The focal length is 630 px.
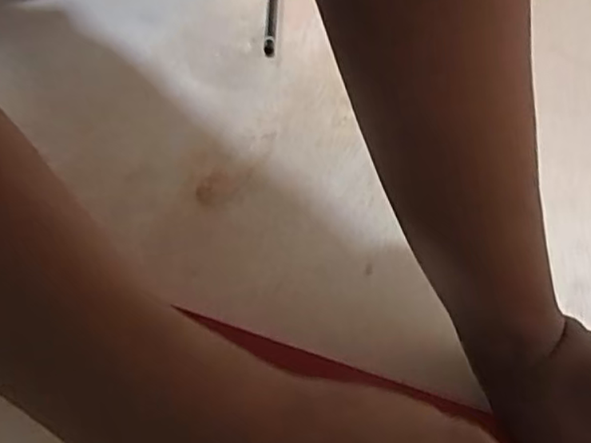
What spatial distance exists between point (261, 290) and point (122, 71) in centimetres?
22.5

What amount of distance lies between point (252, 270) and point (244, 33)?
22.4 centimetres

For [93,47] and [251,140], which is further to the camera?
[93,47]

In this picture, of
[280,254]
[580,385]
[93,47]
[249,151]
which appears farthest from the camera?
[93,47]

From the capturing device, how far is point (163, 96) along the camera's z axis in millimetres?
461

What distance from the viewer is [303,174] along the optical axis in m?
0.409

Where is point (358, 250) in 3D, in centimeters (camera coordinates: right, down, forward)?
(3.8, 1.7, 37.3)

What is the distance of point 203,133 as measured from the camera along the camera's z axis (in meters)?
0.433

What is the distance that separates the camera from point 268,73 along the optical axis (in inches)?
18.72

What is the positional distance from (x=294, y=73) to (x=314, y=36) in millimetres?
47

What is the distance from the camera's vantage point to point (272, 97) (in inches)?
17.92

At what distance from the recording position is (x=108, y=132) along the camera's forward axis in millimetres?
439

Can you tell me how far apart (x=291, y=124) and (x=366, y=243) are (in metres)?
0.109

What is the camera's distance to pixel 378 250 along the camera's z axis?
14.66 inches

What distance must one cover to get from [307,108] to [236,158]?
0.221 ft

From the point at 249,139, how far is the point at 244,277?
0.367 ft

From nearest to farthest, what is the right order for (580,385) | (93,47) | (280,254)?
(580,385)
(280,254)
(93,47)

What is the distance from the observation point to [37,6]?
0.516m

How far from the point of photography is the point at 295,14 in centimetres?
51.6

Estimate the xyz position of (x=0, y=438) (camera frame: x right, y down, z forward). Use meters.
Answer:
(-0.141, 0.104, 0.307)

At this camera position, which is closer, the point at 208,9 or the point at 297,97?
the point at 297,97

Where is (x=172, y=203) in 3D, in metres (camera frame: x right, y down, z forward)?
(-0.076, -0.011, 0.397)

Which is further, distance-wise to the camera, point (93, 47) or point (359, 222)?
point (93, 47)
